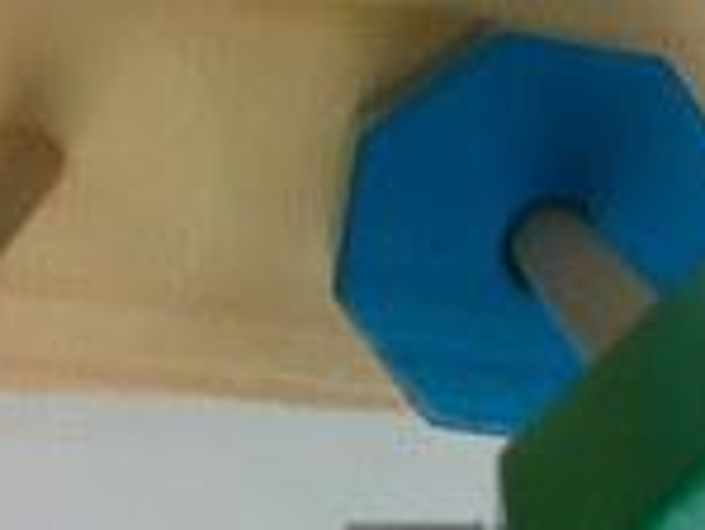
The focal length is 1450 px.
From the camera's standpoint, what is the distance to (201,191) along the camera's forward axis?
0.289m

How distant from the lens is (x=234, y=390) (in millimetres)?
296

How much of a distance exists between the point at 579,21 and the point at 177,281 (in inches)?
3.72

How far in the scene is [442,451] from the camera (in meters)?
0.314

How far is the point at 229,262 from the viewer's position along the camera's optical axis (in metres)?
0.292

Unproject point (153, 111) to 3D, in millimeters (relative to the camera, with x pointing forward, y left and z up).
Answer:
(286, 39, 30)

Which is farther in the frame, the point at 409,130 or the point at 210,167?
the point at 210,167

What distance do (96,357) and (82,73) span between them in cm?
5.6

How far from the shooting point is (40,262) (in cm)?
29.2

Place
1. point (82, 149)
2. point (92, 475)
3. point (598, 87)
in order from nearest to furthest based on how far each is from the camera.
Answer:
point (598, 87), point (82, 149), point (92, 475)

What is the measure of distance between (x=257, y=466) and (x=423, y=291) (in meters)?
0.070

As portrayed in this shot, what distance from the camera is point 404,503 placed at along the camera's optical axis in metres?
0.316

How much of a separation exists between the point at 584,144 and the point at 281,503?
0.349 feet

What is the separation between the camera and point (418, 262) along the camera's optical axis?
0.263 m

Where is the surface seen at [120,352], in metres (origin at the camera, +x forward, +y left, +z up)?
(0.295, 0.046, -0.017)

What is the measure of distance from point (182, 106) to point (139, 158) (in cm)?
1.3

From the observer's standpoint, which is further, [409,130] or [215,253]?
[215,253]

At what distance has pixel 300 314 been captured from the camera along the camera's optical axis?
293 millimetres

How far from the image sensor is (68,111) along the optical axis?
0.937 feet

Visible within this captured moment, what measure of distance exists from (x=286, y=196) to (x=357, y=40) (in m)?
0.034

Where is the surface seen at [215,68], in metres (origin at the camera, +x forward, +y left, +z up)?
(0.285, 0.027, 0.038)

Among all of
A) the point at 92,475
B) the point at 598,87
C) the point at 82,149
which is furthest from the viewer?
the point at 92,475
